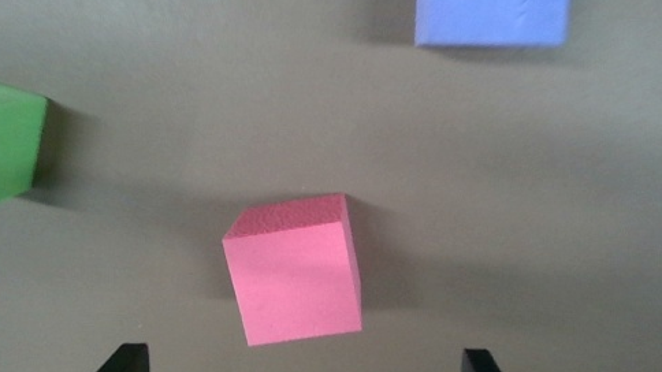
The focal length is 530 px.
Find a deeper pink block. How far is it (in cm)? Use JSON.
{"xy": [290, 257], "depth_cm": 26.5}
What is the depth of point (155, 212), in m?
0.325
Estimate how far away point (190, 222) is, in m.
0.325
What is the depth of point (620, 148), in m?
0.306
